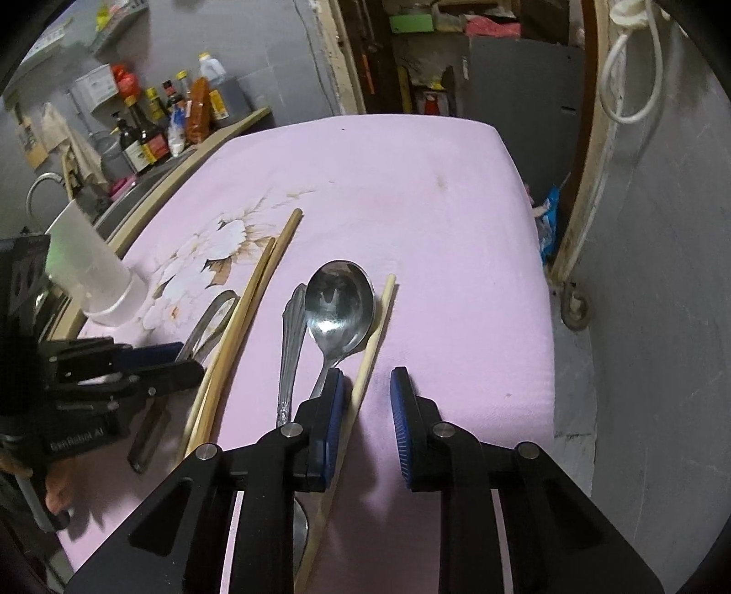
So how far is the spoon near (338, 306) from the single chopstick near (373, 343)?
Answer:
2.4 cm
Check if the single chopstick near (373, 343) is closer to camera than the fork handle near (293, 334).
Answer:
Yes
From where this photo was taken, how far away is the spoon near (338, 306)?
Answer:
13.0 cm
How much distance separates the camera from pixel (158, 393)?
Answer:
12.6 cm
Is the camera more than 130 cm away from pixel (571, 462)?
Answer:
No
